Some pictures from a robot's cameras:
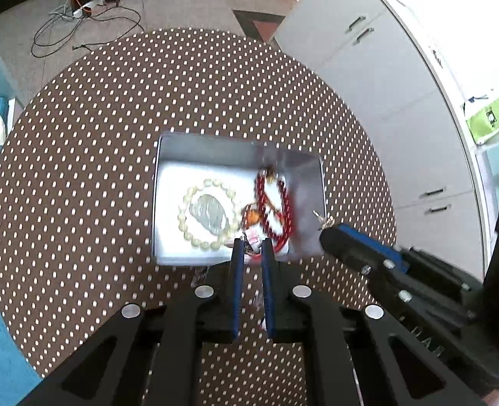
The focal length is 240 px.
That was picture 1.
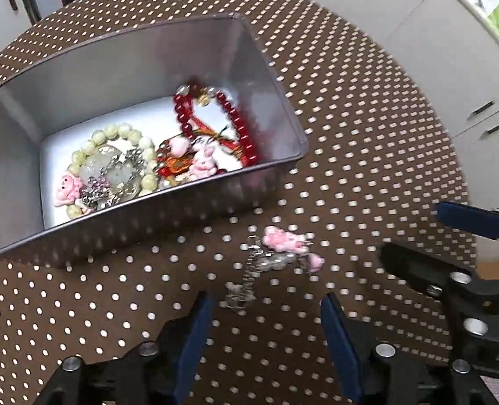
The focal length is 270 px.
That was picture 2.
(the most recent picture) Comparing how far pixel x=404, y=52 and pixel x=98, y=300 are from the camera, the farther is pixel x=404, y=52.
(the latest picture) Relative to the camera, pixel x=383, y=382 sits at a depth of 6.1cm.
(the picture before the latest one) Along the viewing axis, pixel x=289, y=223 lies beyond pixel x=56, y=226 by 10.4cm.
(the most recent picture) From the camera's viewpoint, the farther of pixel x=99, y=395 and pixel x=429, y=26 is pixel x=429, y=26.
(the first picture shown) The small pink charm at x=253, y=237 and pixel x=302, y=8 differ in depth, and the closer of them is the small pink charm at x=253, y=237.
